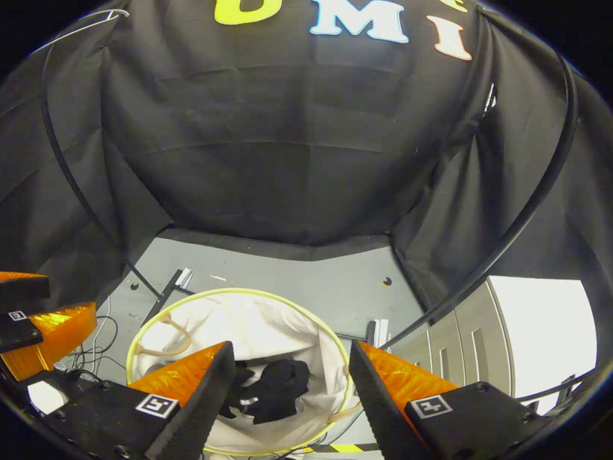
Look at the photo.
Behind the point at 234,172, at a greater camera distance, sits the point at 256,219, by 14 centimeters.
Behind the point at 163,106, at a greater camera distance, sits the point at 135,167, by 14 centimeters.
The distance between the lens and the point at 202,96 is 64 centimeters.
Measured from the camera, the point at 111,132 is 64 centimeters away.
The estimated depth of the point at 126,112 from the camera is 61 centimeters.
